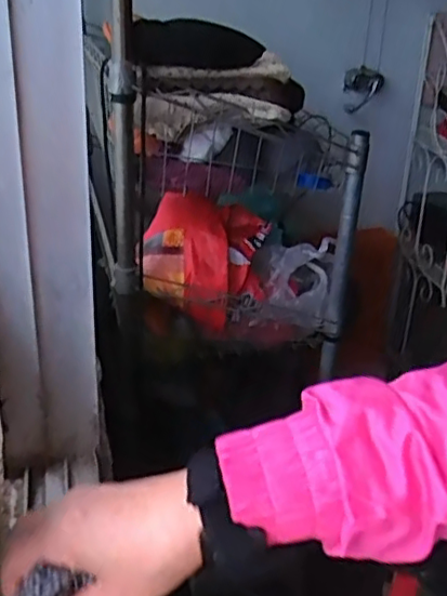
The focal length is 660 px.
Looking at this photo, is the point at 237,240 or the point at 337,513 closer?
the point at 337,513

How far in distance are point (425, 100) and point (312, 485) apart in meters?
1.370

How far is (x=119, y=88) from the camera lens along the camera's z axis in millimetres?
737

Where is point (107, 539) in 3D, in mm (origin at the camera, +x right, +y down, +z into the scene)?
(-64, 133, 371)

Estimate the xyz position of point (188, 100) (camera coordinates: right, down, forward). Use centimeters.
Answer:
(-4.1, -23.4, 76.6)

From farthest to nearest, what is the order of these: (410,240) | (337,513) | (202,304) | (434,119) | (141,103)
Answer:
(410,240), (434,119), (202,304), (141,103), (337,513)

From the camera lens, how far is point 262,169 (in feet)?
2.804

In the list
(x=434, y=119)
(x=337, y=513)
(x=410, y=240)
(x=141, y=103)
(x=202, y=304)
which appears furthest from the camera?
(x=410, y=240)

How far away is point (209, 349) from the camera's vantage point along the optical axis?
1.005 m

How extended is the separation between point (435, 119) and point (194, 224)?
84.4cm

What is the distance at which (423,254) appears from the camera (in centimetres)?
171.6

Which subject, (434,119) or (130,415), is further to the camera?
(434,119)

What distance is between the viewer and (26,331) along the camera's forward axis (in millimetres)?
516

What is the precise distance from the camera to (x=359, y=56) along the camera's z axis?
145.7cm

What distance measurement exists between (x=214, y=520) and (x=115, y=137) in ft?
1.766

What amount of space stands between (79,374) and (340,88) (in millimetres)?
1231

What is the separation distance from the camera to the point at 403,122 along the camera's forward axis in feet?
5.152

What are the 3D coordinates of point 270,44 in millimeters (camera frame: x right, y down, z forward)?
(121, -657, 1681)

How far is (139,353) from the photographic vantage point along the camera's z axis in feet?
3.162

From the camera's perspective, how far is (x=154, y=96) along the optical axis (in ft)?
2.463

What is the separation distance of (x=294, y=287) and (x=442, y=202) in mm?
808

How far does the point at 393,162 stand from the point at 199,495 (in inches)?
56.51

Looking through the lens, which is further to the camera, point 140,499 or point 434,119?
point 434,119
